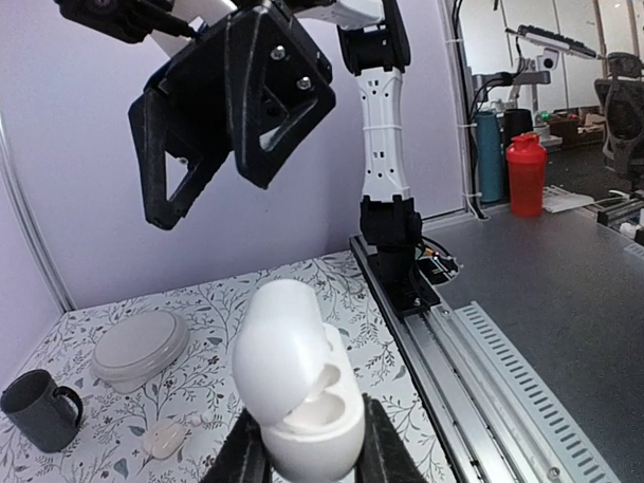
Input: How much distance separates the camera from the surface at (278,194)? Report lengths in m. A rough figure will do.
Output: 0.73 m
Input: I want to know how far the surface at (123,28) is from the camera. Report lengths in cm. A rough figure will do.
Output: 14 cm
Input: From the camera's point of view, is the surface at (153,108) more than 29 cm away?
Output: No
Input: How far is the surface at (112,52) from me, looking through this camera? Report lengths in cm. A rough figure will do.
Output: 57 cm
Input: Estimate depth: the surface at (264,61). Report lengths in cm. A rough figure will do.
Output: 13 cm
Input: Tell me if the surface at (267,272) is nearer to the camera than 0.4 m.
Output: No
